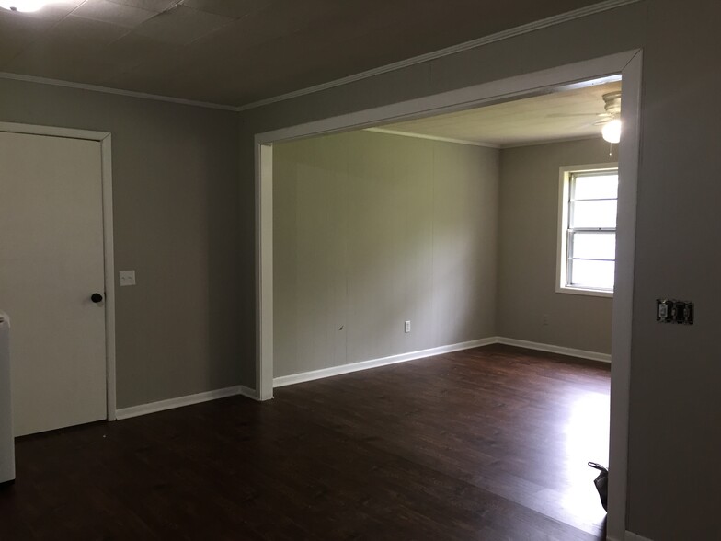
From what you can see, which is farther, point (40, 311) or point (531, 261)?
point (531, 261)

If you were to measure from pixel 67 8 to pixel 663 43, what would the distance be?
2655 millimetres

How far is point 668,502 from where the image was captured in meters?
2.56

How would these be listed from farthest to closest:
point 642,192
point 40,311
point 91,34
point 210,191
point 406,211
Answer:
point 406,211, point 210,191, point 40,311, point 91,34, point 642,192

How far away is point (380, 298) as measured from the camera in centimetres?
625

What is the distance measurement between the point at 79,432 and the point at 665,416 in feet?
12.2

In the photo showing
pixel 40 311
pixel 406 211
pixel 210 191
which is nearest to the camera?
pixel 40 311

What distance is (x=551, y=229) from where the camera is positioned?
23.0 feet

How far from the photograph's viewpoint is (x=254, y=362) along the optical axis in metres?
5.11

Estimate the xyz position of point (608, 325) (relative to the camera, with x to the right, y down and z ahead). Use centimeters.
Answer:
(268, 59, 649)

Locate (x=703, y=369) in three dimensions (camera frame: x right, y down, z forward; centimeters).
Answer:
(140, 40, 245)

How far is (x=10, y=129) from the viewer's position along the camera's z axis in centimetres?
400

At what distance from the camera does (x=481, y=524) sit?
2.93 m

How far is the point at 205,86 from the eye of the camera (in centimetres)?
430

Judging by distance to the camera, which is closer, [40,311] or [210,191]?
[40,311]

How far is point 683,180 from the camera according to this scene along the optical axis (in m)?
2.48

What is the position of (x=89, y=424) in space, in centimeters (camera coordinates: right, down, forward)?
(-199, 113, 441)

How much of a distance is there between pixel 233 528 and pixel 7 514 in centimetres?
117

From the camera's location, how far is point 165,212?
4746 mm

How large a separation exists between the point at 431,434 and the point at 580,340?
10.6 ft

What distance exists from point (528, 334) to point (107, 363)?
4837 mm

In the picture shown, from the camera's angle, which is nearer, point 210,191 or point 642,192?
point 642,192

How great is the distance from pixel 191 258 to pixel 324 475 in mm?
2232
